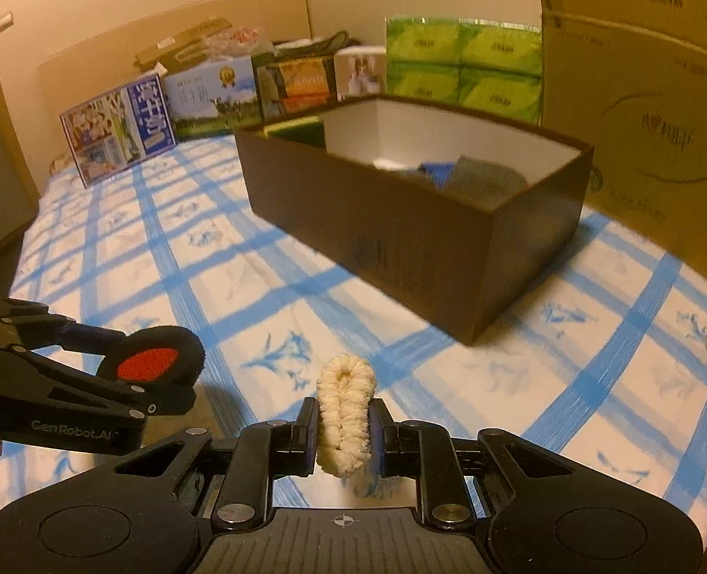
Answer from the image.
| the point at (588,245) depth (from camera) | 36.5 cm. |
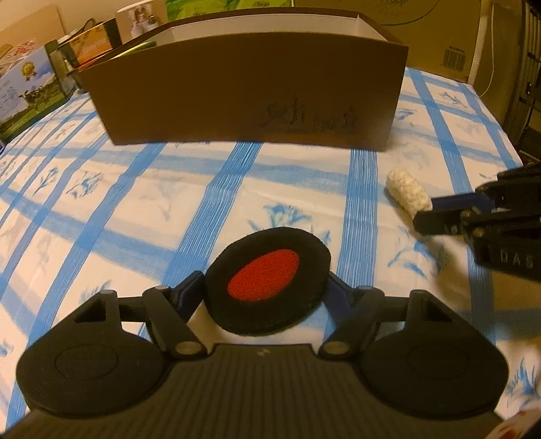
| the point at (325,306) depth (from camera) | 13.5 cm. |
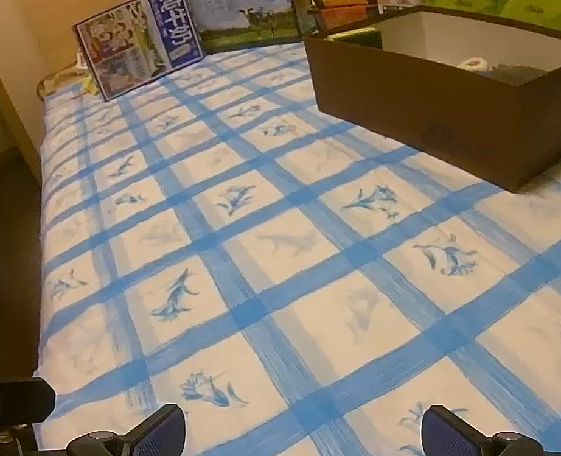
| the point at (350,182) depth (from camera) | 49.3 cm. |
